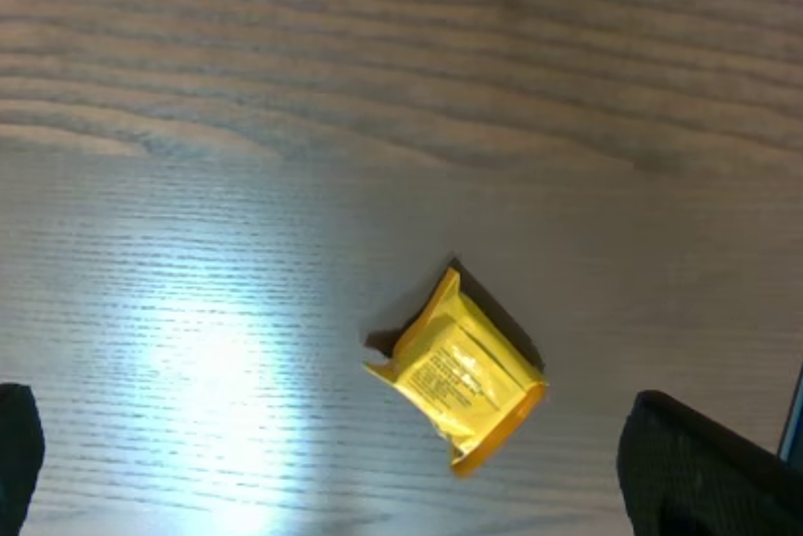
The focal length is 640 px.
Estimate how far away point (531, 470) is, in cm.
31.9
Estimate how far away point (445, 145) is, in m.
0.281
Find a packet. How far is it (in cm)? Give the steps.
Location: (458, 369)
Opposite edges: (415, 319), (510, 433)
Apparent size = sqrt((510 - 415)^2 + (433 - 319)^2) = 148 px
Actual size: about 6.7 cm
Depth = focal length * actual size / apparent size = 640 * 6.7 / 148 = 29.0 cm
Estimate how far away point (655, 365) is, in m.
0.309
